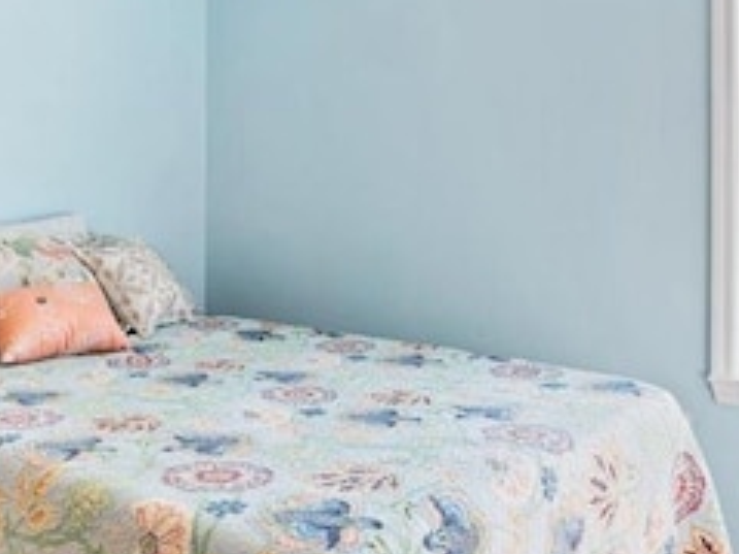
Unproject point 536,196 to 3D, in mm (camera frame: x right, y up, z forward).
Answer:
(537, 279, 3456)

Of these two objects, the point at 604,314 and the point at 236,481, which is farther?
the point at 604,314

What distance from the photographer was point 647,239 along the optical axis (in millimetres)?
3270

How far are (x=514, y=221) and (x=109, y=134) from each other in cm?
163

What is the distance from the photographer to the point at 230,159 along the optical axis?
4.29 meters

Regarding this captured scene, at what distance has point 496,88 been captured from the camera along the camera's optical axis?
138 inches

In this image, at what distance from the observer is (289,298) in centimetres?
413

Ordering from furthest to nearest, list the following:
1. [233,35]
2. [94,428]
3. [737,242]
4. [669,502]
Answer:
[233,35] → [737,242] → [669,502] → [94,428]

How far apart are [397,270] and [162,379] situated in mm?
1300

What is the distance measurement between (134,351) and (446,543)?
59.7 inches

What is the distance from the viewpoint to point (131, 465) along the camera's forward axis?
1.95 meters

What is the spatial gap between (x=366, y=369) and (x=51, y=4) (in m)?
1.90

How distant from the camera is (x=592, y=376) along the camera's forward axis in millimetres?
2877

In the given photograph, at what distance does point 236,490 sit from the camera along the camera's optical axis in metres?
1.84

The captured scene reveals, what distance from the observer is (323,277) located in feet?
13.1

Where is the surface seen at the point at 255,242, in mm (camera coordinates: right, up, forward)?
(-498, 148, 4220)

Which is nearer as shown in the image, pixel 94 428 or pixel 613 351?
pixel 94 428

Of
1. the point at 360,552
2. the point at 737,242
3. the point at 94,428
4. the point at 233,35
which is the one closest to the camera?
the point at 360,552

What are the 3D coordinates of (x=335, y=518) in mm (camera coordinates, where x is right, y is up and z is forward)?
(-68, -401, 1737)

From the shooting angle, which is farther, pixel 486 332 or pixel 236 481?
pixel 486 332

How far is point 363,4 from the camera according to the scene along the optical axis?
378 centimetres

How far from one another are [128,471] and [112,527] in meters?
0.14

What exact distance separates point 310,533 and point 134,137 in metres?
2.70
